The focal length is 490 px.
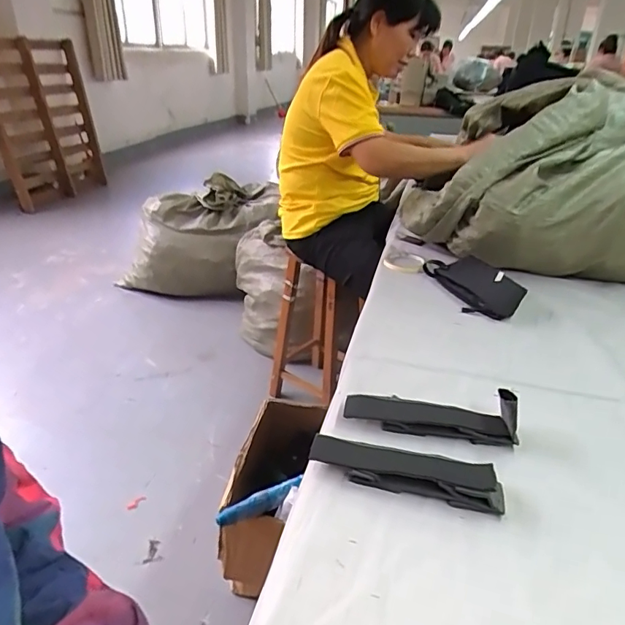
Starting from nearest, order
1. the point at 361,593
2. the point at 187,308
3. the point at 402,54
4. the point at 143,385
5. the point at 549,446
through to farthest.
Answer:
the point at 361,593 → the point at 549,446 → the point at 402,54 → the point at 143,385 → the point at 187,308

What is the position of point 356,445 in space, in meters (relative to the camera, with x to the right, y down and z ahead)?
(0.048, 0.144, 0.536)

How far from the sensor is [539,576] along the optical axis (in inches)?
16.58

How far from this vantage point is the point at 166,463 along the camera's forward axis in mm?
1501

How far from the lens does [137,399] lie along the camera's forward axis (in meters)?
1.782

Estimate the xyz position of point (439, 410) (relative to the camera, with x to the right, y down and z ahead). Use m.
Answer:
(0.155, 0.120, 0.605)

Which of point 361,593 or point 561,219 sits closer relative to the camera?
point 361,593

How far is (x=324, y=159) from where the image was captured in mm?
1379

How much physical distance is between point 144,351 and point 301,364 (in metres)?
0.666

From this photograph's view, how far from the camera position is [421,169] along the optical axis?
1.225 metres

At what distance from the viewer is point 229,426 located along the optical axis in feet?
5.456

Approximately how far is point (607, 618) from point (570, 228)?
73.5 centimetres

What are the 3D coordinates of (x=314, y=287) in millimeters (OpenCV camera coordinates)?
(7, -93, 1823)

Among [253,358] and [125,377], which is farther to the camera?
[253,358]

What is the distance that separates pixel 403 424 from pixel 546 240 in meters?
0.586

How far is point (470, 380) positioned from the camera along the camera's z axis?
68.5 centimetres

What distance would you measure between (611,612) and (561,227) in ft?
2.372

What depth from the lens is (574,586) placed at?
0.413m

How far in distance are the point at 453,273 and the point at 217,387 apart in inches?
45.15

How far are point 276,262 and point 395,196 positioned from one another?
0.513 metres

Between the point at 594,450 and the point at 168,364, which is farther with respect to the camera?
the point at 168,364

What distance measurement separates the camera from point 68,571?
29.1 centimetres

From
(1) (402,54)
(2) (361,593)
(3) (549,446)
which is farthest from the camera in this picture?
(1) (402,54)
